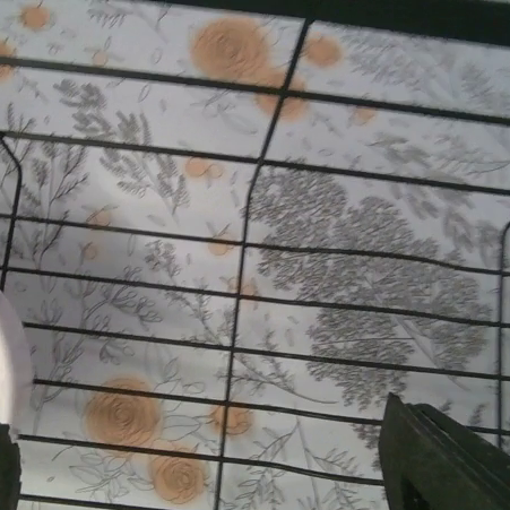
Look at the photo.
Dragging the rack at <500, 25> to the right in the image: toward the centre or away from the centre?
Away from the centre
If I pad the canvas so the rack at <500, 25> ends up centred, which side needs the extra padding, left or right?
Right
